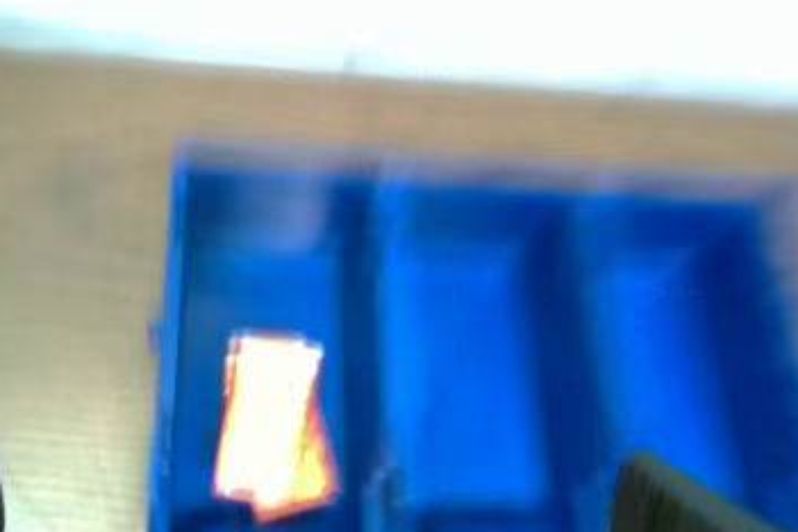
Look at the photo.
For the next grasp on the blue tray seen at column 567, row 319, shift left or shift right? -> right
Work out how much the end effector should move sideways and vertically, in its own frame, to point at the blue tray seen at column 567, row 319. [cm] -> right: 12.4 cm, down: 13.7 cm
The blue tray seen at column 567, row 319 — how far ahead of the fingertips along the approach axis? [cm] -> around 25.0 cm
